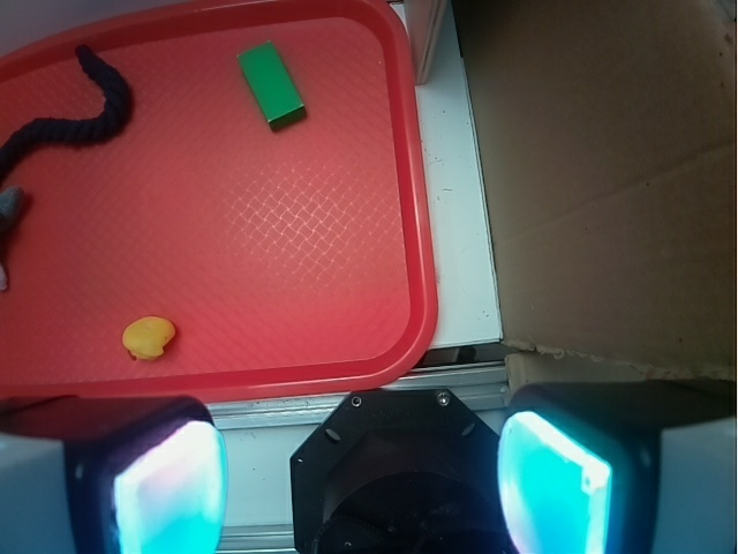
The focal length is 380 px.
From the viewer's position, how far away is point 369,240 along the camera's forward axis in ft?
0.937

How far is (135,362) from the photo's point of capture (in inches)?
11.13

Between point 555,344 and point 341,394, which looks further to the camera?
point 341,394

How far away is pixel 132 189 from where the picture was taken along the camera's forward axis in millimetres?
291

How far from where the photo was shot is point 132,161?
29.2 cm

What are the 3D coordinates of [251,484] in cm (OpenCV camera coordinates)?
(-7.5, 15.2, 28.2)

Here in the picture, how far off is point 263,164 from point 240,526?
10.93 inches

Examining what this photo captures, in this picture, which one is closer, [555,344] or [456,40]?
[555,344]

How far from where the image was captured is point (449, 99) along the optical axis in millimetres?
291

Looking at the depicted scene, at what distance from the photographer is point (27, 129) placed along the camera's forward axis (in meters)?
0.289

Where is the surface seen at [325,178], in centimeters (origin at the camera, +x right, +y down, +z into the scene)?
(-1.9, -7.9, 28.8)

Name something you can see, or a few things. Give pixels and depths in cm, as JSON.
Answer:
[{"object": "red tray", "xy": [421, 231], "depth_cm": 26.9}, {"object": "green block", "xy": [271, 84], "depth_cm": 28.4}]

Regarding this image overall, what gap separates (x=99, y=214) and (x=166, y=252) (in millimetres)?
65

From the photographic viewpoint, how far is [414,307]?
0.910 feet

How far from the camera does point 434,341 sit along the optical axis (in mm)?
282

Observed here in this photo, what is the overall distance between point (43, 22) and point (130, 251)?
22.1cm

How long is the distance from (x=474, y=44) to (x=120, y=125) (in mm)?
279
